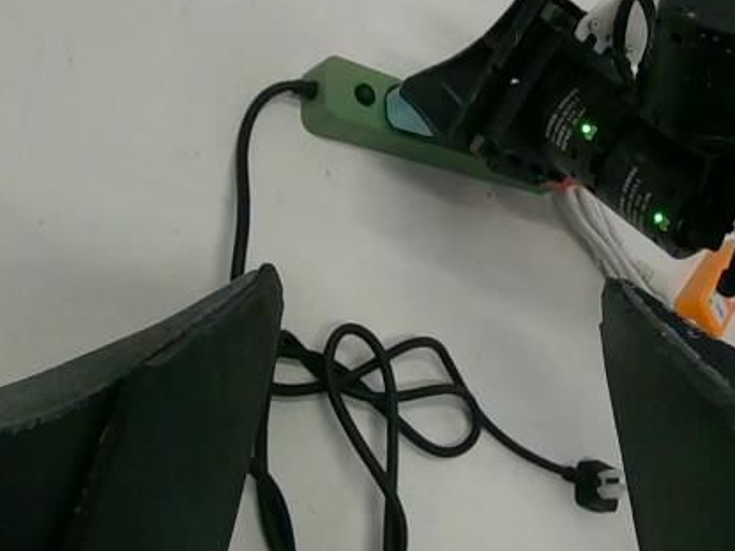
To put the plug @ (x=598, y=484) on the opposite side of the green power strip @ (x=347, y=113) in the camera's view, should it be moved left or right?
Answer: left
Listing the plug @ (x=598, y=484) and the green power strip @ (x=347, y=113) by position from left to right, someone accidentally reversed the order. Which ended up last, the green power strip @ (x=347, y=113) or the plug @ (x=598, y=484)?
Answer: the green power strip
